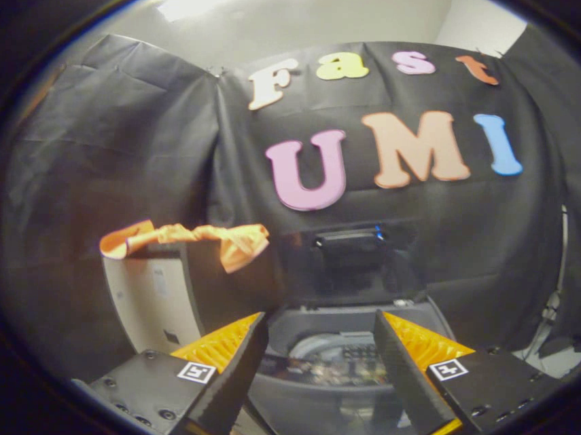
Need depth of the orange cloth at (199, 233) from the camera. Use cm. Format: JSON
Answer:
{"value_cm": 35.4}
Let me know the depth of pixel (309, 77). Use cm. Format: JSON
Answer:
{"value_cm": 77.4}
What's the depth to the pale box-like stand at (151, 300)? Use cm. Format: JSON
Answer:
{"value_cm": 32.0}
Does pixel (249, 326) fall at a range of less than 5 cm from the camera? Format: JSON
Answer:
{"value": false}
